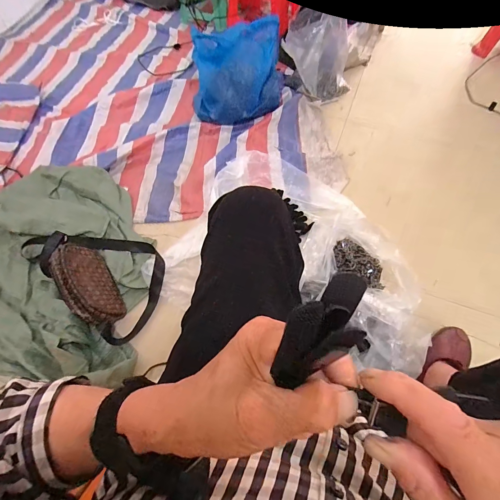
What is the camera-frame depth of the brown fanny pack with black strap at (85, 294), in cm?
79.3
